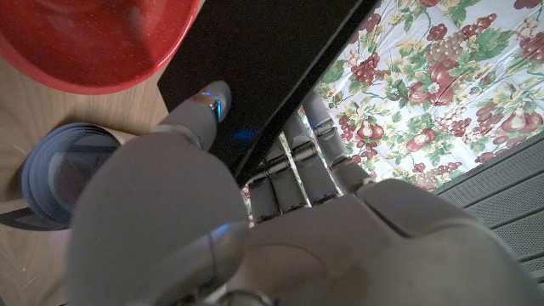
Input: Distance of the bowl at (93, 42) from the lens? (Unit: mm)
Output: 180
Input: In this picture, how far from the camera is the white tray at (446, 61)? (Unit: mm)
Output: not in view
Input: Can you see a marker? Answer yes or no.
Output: no
